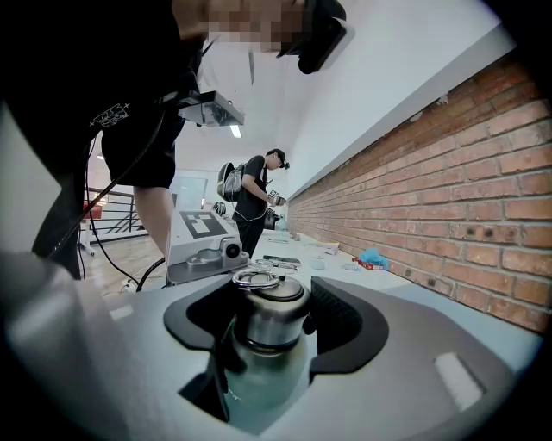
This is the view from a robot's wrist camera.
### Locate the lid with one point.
<270, 306>

